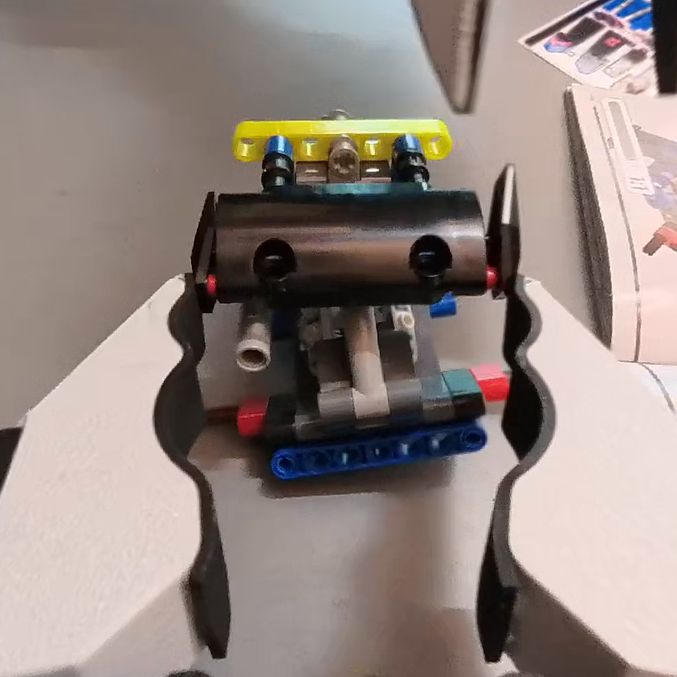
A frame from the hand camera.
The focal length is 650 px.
As for the spot at [27, 38] and the tabletop at pixel [50, 199], the farther away is the spot at [27, 38].
From where the picture was taken, the yellow beam at pixel [338, 139] is about 16 cm away.
The sticker sheet at pixel [601, 32] is at a depth of 30 cm.
Along the camera's viewing axis, the spot at [462, 265] is 13 cm out.
